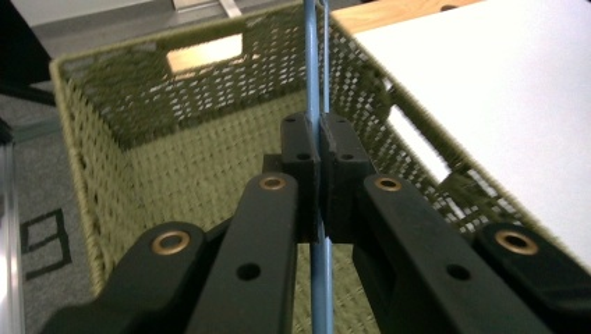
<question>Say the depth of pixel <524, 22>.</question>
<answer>53.5 cm</answer>
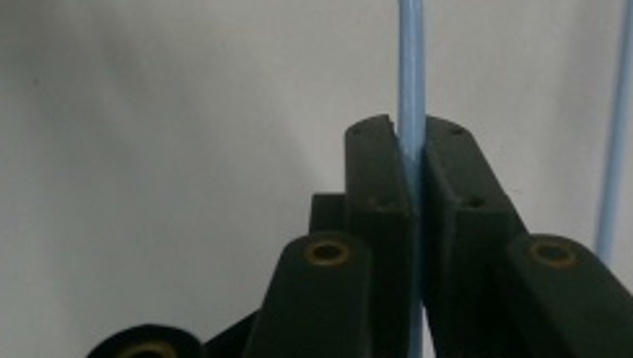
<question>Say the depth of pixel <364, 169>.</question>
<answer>9.0 cm</answer>
